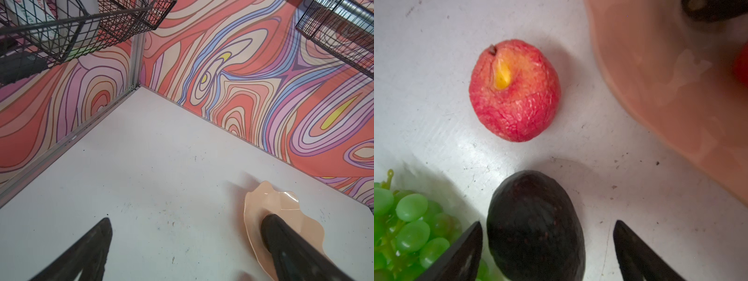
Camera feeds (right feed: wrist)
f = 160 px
1. Need the closer of the green grapes at <378, 226> and pixel <708, 270> to the camera.
the green grapes at <378, 226>
2. distance the green grapes at <378, 226> and pixel <546, 37>
Give it in cm.
17.5 cm
3. Which would the camera see as farther away: pixel <643, 254> or pixel <449, 209>?
pixel <449, 209>
4. What's the distance from my viewpoint to pixel <585, 33>, in cm?
12.2 cm
5. From the camera, how far is pixel <698, 265>, in cm?
14.6 cm
6. What's the distance from my viewpoint to pixel <682, 223>, in cm?
14.2 cm
7. Along the viewing direction, how far away is pixel <546, 37>, in cm?
12.1 cm
